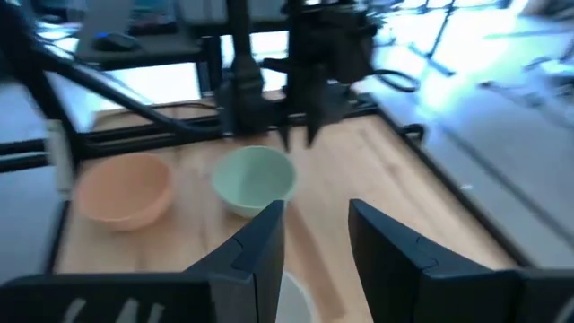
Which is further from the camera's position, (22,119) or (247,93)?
(22,119)

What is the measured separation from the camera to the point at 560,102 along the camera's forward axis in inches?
111.03

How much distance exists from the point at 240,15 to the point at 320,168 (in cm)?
34.2

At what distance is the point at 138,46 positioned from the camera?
2.880ft

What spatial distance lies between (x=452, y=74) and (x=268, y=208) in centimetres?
359.4

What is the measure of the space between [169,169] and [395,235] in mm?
498

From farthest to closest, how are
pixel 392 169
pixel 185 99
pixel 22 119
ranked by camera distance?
pixel 22 119 → pixel 185 99 → pixel 392 169

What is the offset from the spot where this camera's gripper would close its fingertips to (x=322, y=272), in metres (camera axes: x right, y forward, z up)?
(0.038, 0.366, -0.162)

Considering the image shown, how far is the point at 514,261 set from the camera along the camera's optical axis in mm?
515

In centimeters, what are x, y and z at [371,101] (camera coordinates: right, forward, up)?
(23.0, 84.6, 17.4)

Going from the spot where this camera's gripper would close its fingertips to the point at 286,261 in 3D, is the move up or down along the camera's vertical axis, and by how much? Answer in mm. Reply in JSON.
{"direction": "down", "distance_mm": 147}

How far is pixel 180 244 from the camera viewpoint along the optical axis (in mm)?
491

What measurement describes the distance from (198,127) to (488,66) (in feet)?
12.163

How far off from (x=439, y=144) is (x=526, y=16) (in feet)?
14.530

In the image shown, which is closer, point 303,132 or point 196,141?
point 196,141

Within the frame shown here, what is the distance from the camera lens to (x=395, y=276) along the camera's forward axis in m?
0.069

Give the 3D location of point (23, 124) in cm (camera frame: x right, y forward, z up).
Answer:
(-178.5, 191.4, 24.9)

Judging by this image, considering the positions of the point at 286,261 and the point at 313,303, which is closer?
the point at 313,303

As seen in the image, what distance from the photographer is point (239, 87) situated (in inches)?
22.53

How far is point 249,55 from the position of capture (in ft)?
1.797

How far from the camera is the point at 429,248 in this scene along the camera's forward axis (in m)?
0.068

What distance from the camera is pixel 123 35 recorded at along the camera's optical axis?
88.1 cm

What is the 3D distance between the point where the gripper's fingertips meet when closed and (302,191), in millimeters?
492

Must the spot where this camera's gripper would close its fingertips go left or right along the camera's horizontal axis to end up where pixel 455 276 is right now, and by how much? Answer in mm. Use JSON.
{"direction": "right", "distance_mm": 20}

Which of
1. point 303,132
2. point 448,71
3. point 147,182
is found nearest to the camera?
point 147,182

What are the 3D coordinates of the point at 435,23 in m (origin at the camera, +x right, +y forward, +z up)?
(1.949, 3.947, 1.886)

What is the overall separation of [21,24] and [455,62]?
3752 mm
